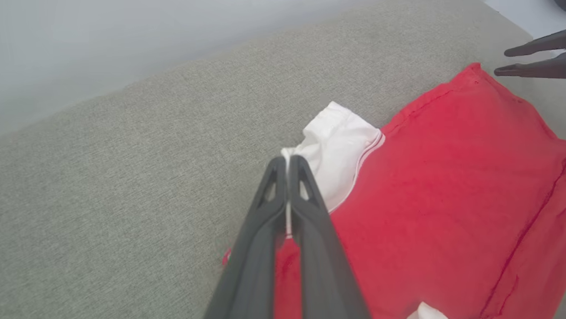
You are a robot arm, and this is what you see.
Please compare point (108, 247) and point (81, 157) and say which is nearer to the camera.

Point (108, 247).

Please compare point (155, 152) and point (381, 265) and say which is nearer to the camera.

Point (381, 265).

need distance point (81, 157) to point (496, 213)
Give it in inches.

~17.1 inches.

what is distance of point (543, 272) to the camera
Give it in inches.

~10.0 inches.

